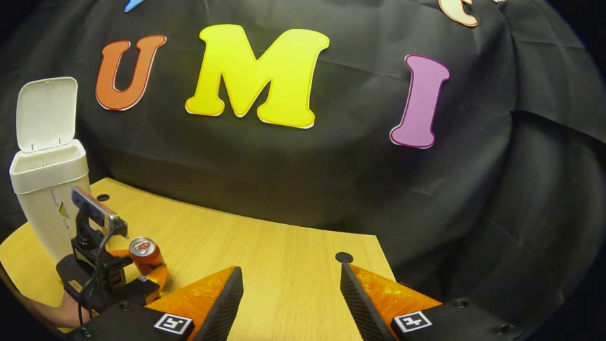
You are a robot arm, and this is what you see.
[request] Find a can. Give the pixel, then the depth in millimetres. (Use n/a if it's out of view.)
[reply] <145, 253>, 281 mm
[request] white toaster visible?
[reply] no
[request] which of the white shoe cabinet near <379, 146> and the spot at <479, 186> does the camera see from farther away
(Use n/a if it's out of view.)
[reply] n/a
